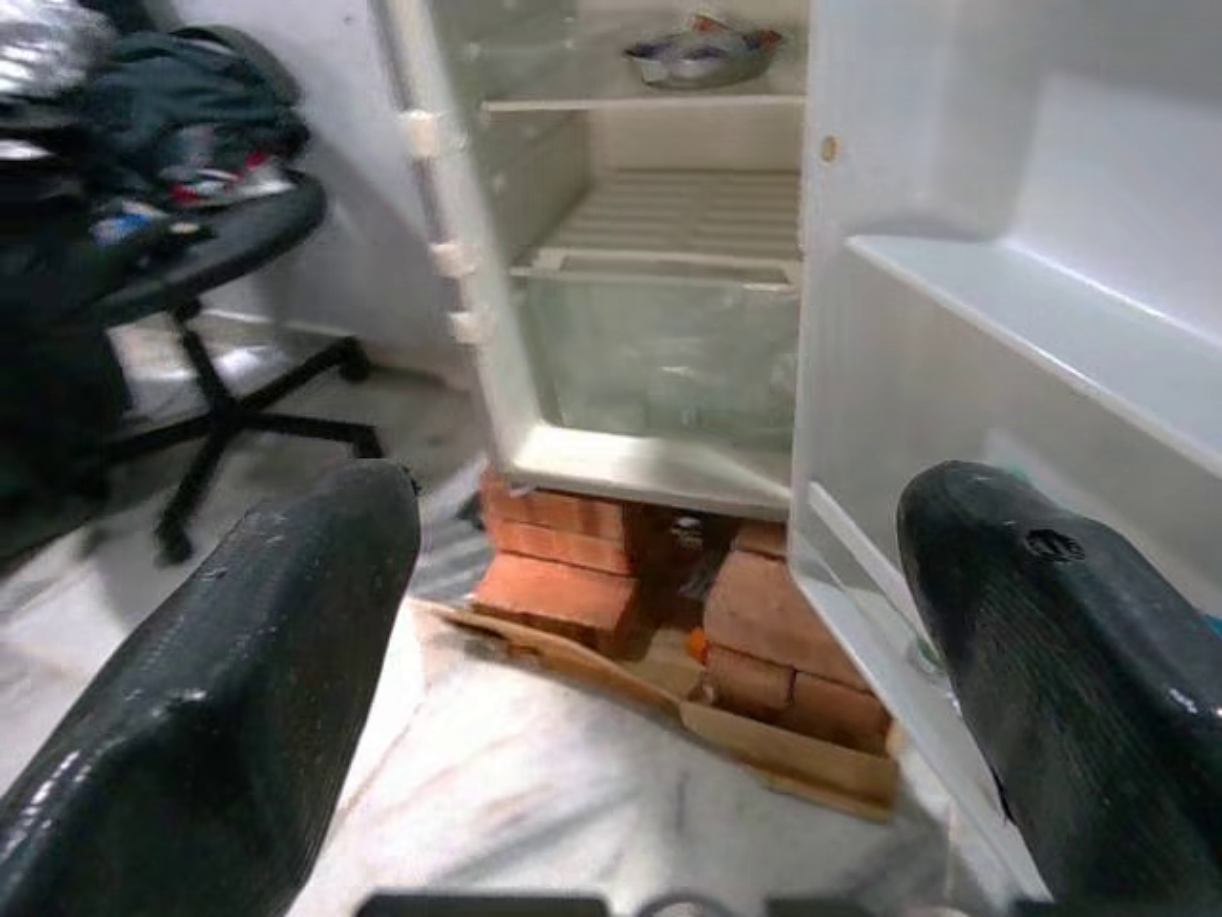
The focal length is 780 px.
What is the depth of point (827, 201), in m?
0.51
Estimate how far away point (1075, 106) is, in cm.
40.0
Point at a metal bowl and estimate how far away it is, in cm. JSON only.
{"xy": [697, 50], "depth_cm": 71.5}
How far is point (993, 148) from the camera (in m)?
0.46
